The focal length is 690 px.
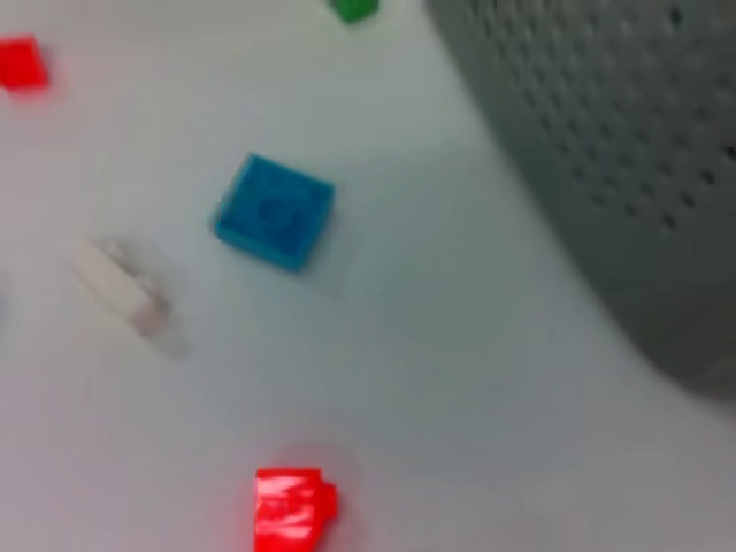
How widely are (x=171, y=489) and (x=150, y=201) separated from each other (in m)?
0.10

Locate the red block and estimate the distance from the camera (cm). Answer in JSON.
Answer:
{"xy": [293, 506], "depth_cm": 18.5}

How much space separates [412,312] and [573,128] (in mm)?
75

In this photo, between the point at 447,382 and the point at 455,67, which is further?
the point at 455,67

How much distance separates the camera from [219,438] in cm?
20.7

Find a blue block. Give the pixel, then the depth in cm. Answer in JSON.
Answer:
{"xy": [275, 209], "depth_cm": 22.8}

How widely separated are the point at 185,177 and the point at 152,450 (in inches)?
3.67

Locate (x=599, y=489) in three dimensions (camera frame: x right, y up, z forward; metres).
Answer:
(0.066, -0.062, 0.208)

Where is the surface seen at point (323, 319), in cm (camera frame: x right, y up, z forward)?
(-1.7, -1.3, 22.5)

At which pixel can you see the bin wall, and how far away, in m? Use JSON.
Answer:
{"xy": [621, 150], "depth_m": 0.179}

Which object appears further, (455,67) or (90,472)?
(455,67)

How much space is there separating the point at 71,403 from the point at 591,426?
0.16 meters

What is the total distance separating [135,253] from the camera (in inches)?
9.04

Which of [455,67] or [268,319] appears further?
[455,67]

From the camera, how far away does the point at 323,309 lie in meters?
0.23

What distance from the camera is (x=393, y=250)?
9.31 inches

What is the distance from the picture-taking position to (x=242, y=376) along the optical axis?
0.706 ft

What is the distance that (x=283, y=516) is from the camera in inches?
7.24

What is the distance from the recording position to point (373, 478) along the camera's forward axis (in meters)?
0.20

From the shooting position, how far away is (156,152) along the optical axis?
0.25 m

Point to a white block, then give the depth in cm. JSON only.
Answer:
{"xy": [124, 282], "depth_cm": 21.8}
